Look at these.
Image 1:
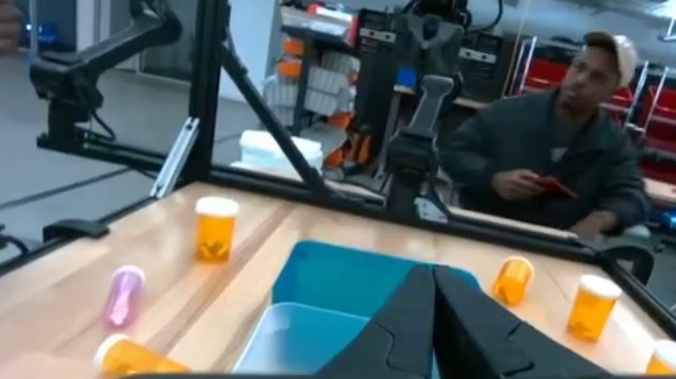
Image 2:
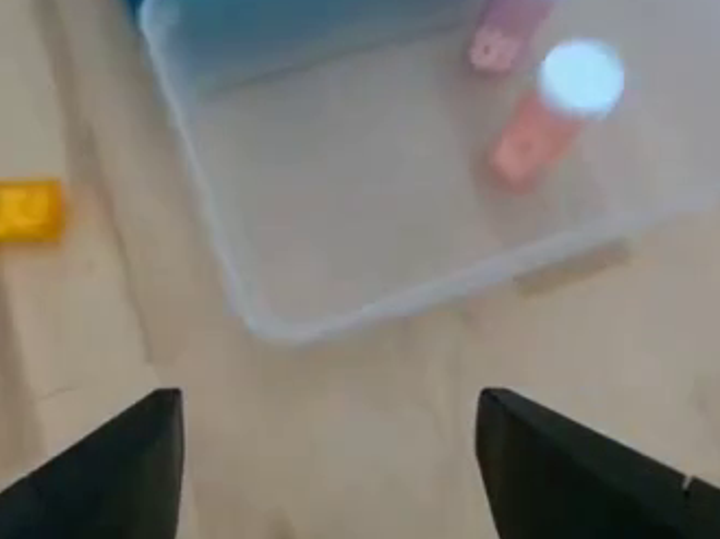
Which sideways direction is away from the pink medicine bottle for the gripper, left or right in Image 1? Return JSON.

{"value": "right"}

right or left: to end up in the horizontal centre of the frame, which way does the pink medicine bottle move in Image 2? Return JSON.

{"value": "left"}

